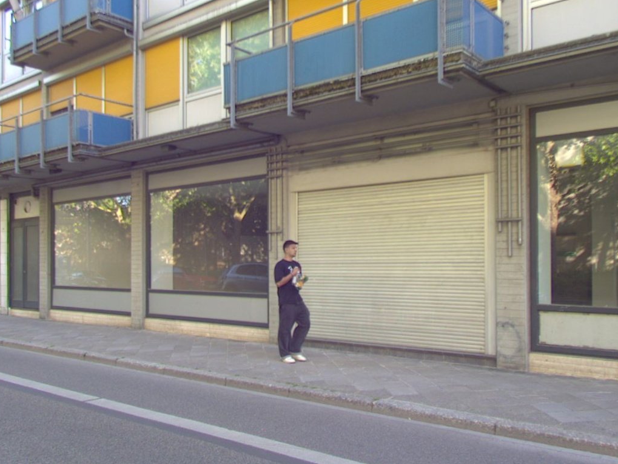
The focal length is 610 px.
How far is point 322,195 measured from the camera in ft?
33.3

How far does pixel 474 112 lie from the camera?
338 inches

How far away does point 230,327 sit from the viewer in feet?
37.0

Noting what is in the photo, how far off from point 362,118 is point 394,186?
1.14 metres

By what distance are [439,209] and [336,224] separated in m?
1.77

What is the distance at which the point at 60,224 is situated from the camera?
50.9 feet

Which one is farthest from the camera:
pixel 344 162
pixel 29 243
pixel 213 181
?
pixel 29 243

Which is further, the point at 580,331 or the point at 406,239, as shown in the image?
the point at 406,239

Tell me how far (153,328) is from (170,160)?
345 cm

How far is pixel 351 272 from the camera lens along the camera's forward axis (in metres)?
9.75

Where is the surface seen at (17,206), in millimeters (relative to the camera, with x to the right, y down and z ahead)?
(-8195, -703, 16445)

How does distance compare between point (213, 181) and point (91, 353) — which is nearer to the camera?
point (91, 353)

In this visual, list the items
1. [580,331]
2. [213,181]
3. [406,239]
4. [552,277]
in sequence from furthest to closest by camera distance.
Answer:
[213,181] → [406,239] → [552,277] → [580,331]

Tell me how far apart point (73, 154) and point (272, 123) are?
489 cm

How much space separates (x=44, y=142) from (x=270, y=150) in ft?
18.0

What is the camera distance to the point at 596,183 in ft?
41.1

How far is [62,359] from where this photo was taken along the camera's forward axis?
402 inches

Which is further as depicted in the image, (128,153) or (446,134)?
(128,153)

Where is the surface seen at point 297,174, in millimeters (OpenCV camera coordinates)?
(-211, -962, 10418)

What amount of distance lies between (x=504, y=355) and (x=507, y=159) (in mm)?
2506

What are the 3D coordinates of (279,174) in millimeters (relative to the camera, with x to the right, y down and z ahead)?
(-519, -968, 10548)

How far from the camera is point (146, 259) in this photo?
12.9 metres

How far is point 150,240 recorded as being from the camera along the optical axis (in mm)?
12920
